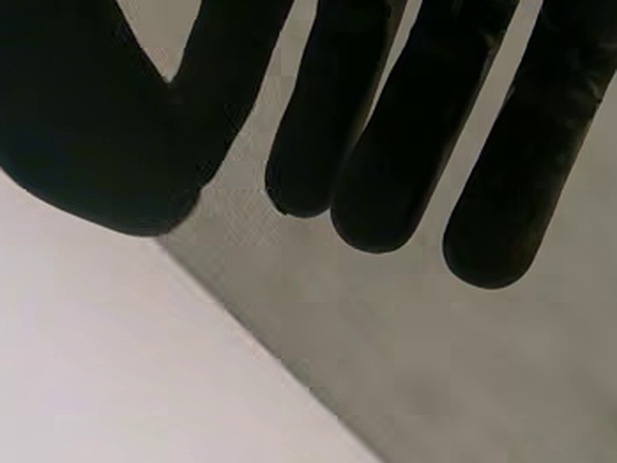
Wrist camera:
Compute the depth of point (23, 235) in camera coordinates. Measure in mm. 536 mm
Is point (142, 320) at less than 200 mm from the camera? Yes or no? no
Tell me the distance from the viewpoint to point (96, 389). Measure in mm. 447 mm
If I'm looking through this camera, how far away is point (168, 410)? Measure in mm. 472 mm
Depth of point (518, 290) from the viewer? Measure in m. 0.565 m
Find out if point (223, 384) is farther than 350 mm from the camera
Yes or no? yes
